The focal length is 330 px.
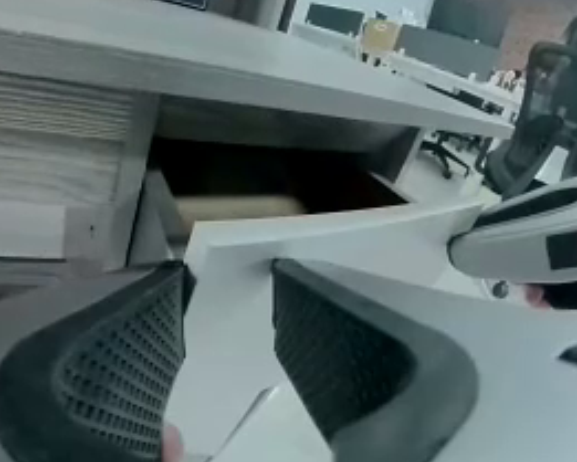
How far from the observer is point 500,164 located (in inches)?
53.15

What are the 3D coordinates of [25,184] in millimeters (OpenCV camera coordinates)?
(-109, -12, 115)

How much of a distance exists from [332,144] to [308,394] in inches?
6.67

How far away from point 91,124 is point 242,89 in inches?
2.65

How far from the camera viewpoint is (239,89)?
0.095 metres

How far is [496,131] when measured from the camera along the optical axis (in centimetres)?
24.2

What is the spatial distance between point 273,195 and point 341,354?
7.02 inches

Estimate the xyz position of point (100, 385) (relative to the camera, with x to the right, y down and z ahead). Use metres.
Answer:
(-0.043, 0.041, 0.076)

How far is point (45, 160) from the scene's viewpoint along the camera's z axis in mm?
113

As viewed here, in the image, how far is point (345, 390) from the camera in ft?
0.320

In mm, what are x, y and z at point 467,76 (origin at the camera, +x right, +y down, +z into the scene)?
(1222, -919, 1959)

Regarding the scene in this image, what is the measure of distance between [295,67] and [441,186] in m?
2.473

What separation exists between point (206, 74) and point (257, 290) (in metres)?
0.083

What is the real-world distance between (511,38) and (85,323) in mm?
5613

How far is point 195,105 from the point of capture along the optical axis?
0.477 ft

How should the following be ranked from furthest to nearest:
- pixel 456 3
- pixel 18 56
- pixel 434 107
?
pixel 456 3, pixel 434 107, pixel 18 56

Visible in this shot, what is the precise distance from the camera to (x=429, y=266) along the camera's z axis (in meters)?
0.204

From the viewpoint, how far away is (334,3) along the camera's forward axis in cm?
314.5

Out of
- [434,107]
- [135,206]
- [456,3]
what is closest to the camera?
[135,206]

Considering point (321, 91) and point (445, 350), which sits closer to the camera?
point (445, 350)

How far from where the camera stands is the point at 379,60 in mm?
2527

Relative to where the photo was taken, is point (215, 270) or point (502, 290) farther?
point (502, 290)

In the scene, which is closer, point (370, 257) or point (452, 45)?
point (370, 257)
